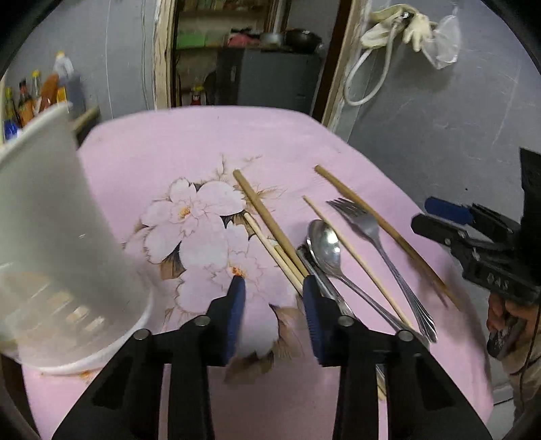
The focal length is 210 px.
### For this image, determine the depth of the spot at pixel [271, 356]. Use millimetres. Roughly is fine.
110 mm

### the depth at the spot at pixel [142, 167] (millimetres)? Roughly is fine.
204 mm

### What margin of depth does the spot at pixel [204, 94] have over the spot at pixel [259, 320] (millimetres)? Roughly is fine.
1237 mm

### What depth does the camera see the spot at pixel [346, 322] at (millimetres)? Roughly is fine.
77 mm

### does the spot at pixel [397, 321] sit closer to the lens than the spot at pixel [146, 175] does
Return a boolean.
True

